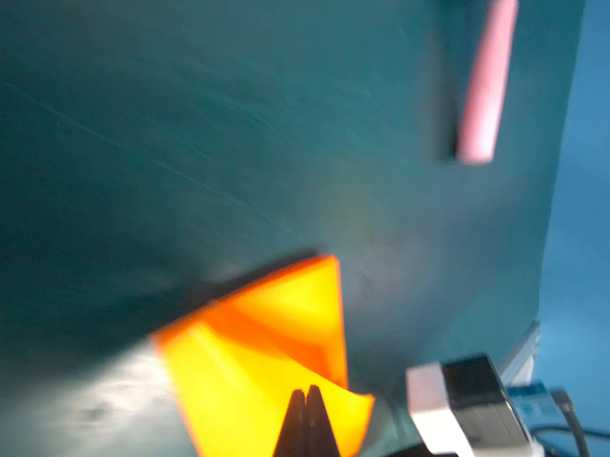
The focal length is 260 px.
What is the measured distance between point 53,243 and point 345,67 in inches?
5.87

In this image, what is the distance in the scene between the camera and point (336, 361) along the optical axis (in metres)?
0.163

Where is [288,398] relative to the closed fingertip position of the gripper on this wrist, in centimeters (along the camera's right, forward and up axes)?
(-0.8, 3.7, -2.6)

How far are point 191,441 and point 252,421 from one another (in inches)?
1.24

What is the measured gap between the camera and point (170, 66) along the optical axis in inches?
3.90

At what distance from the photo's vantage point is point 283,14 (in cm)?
12.2

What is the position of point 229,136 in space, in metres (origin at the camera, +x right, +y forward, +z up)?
(-0.033, 0.114, 0.037)

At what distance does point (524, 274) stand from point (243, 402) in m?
0.471

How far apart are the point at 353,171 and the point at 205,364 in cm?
12.5

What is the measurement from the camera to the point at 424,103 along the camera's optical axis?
0.624 ft

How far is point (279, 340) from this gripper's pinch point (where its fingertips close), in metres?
0.046

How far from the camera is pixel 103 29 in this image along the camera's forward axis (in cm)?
8.8

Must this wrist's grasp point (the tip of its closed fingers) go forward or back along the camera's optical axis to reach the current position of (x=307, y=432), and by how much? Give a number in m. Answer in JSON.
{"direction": "back", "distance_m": 0.023}

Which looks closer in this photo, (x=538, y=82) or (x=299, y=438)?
(x=299, y=438)

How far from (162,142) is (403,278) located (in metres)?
0.184

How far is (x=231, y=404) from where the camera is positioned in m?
0.115

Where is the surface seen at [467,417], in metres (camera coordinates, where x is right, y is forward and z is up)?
(0.080, 0.119, -0.087)

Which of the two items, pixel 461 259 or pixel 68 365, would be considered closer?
pixel 68 365

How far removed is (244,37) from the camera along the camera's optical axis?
0.113 metres

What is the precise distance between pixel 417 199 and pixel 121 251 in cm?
19.1

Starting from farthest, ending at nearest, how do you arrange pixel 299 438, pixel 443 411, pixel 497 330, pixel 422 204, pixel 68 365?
pixel 497 330 > pixel 422 204 > pixel 443 411 > pixel 68 365 > pixel 299 438

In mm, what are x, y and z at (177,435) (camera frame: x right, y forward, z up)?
(-60, 115, -91)

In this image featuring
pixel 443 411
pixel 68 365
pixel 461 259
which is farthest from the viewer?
pixel 461 259

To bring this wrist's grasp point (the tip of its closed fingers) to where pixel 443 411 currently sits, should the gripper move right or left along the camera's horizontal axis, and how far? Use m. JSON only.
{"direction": "right", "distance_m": 0.070}

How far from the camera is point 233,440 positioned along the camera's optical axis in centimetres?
12.1

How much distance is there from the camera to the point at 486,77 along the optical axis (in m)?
0.194

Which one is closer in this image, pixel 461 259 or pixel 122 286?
pixel 122 286
